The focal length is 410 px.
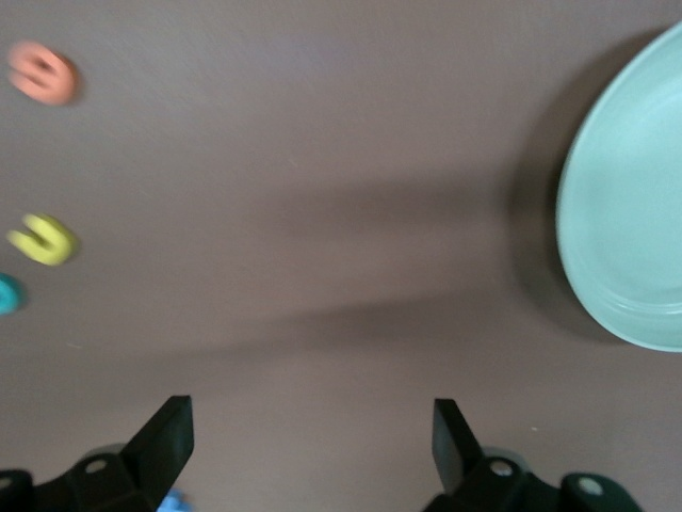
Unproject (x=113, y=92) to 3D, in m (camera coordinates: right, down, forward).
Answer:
(-0.125, -0.090, 0.223)

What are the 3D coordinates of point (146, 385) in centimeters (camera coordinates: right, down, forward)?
(-13.4, 8.7, 27.8)

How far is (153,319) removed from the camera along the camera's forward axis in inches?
10.37

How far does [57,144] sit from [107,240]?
0.059 meters

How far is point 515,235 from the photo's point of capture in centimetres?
25.7

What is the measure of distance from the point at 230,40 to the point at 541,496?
238 millimetres

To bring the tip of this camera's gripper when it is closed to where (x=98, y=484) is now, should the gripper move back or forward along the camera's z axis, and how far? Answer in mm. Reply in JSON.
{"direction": "back", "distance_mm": 65}

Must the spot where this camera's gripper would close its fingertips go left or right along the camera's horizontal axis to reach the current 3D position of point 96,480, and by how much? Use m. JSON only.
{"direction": "left", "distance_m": 0.050}

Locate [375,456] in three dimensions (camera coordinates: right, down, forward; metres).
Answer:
(0.024, 0.147, 0.304)

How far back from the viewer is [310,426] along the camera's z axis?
0.294 metres

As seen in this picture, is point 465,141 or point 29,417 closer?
point 465,141

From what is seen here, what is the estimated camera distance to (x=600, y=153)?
23.5 cm

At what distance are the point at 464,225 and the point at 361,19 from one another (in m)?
0.130

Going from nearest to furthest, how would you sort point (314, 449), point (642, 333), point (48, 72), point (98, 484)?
point (98, 484) < point (48, 72) < point (642, 333) < point (314, 449)

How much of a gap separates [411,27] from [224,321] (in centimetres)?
20.6

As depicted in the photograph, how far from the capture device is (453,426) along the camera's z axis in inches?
4.96

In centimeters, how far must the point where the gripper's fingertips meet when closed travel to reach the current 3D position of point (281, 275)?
11.0

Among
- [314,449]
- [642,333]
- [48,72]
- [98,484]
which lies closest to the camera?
[98,484]

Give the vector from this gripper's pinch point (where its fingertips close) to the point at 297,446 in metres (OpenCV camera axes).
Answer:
(-0.023, 0.077, 0.135)

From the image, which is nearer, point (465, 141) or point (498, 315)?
point (465, 141)

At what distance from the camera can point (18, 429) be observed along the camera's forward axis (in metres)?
0.282

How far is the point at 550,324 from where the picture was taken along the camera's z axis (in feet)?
0.912

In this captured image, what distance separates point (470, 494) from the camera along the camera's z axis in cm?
9.4

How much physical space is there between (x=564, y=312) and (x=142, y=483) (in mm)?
262

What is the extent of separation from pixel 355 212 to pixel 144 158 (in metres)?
0.125

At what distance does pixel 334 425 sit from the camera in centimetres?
29.5

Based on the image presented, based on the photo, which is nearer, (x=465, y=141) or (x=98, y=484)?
(x=98, y=484)
